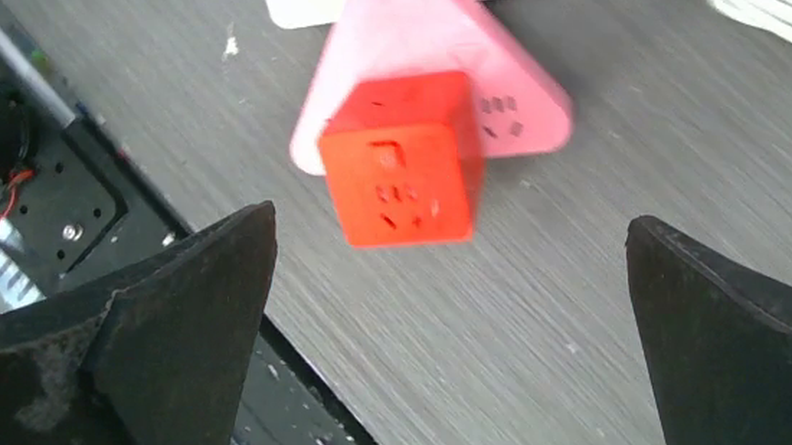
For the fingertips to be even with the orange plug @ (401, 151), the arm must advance 8.4 cm.
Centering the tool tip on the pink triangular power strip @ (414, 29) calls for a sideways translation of 2.0 cm to the left.
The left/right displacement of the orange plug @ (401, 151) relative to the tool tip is 2.2 cm to the left.
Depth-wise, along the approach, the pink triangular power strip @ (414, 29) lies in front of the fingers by 15.5 cm.
